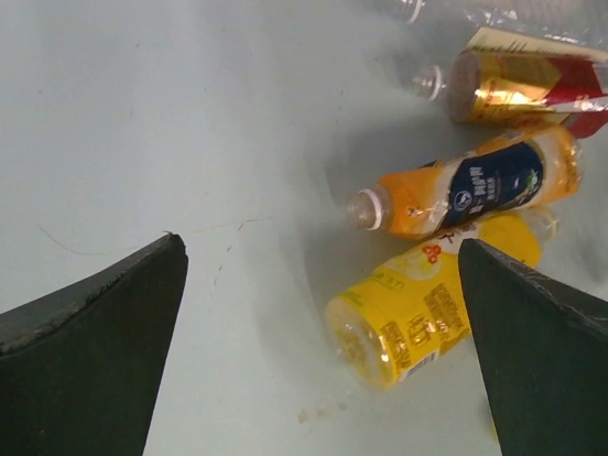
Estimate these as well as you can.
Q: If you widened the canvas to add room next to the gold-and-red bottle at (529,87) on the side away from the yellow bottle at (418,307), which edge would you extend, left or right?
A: right
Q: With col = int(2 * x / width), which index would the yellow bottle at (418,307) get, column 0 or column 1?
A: column 1
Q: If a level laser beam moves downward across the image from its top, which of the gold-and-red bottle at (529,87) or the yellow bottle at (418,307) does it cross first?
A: the gold-and-red bottle
